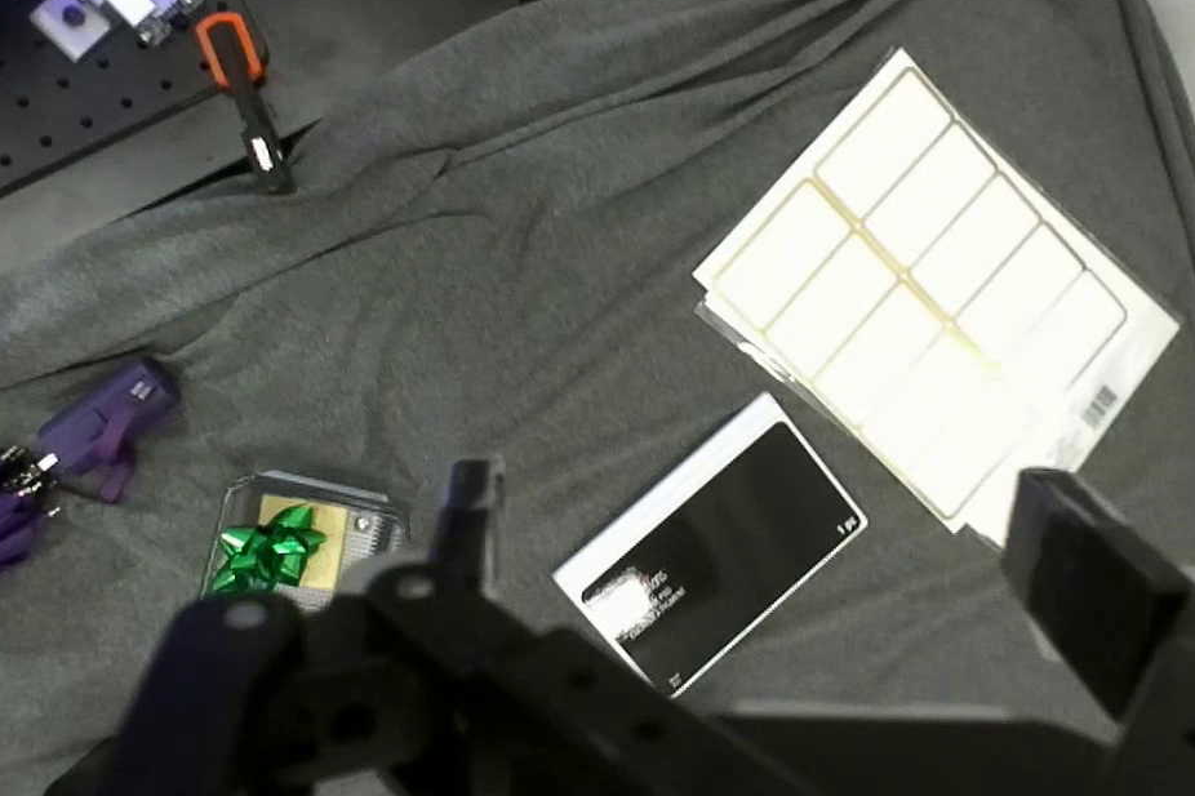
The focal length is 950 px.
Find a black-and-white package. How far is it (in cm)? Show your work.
Location: (724, 550)
Opposite edges: (656, 482), (769, 613)
Apparent size = sqrt((769 - 656)^2 + (613 - 482)^2) = 173 px
True size ≈ 12.9 cm
Distance from the camera = focal length * true size / apparent size = 950 * 12.9 / 173 = 70.8 cm
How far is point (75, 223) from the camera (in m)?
0.573
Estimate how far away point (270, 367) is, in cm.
60.0
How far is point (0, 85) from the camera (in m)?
0.551
